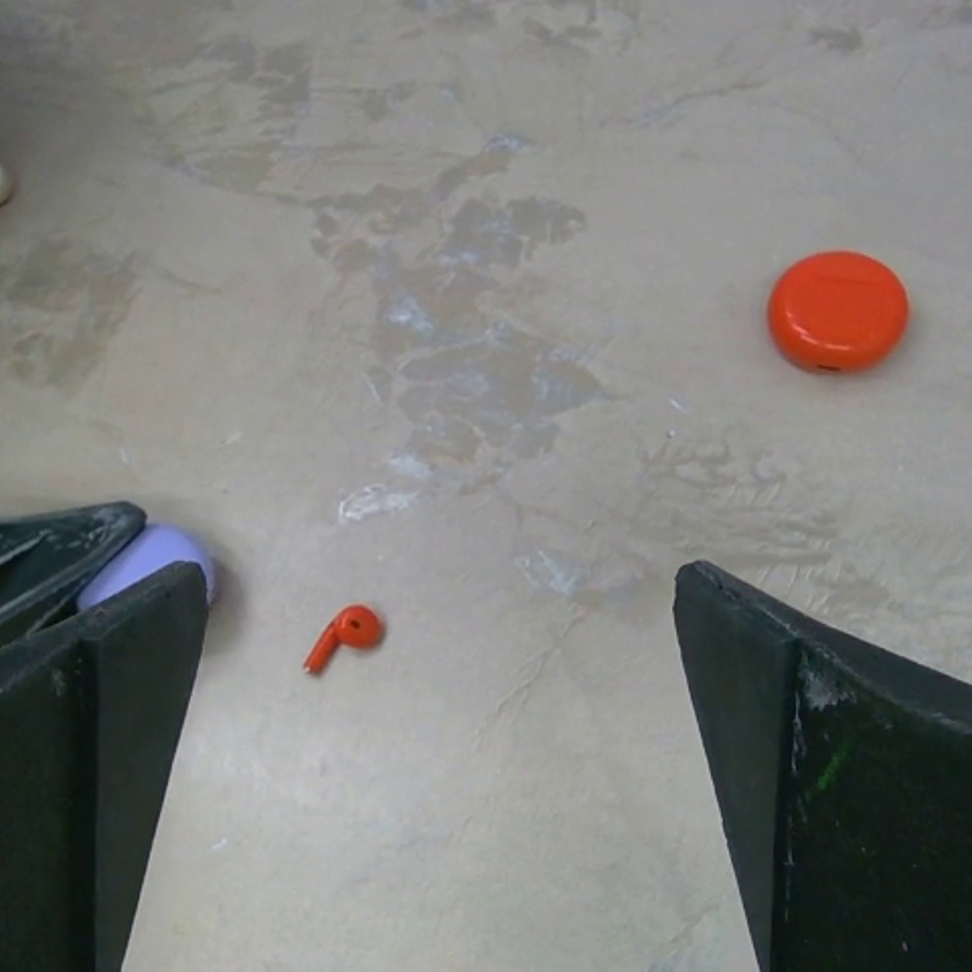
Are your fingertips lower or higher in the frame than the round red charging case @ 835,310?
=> lower
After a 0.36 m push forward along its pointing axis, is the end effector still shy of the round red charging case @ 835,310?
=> no
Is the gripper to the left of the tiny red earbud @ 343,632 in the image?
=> no
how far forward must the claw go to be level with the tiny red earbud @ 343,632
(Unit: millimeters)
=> 61 mm
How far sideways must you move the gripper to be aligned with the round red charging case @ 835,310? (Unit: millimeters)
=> right: 146 mm
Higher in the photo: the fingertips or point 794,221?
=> point 794,221
